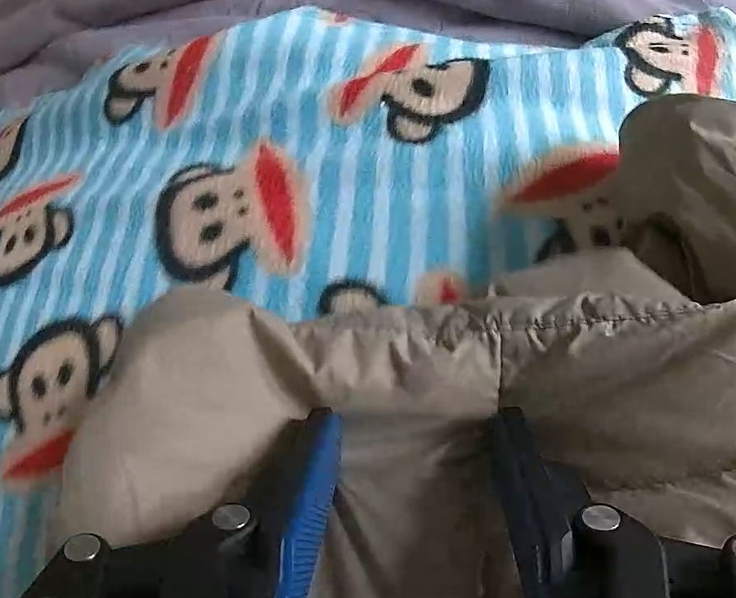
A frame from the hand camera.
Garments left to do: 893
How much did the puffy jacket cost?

The photo can't show what the jacket cost.

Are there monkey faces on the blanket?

Yes, the blanket is printed with monkey faces.

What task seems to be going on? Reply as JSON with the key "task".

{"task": "handling a puffy jacket on a bed, perhaps to fold it"}

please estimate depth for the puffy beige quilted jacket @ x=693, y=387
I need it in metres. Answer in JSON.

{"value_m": 0.105}

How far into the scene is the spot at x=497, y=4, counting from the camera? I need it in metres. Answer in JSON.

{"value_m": 0.265}

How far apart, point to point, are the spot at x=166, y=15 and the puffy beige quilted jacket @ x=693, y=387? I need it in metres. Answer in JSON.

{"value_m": 0.422}

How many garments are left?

893 garments

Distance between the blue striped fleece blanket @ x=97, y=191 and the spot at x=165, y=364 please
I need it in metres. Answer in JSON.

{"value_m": 0.156}

